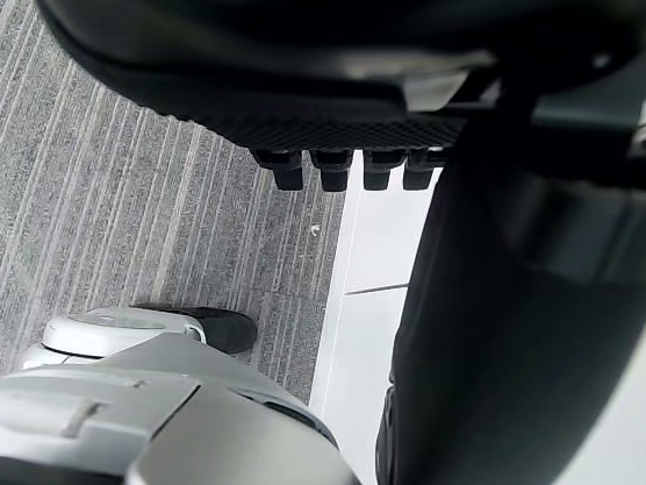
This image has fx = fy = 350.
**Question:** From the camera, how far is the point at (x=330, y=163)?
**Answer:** 4.9 inches

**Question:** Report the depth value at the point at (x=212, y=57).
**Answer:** 2.0 inches

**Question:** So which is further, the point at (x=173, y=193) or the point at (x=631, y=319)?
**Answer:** the point at (x=173, y=193)

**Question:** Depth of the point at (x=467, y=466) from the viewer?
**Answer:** 2.4 inches

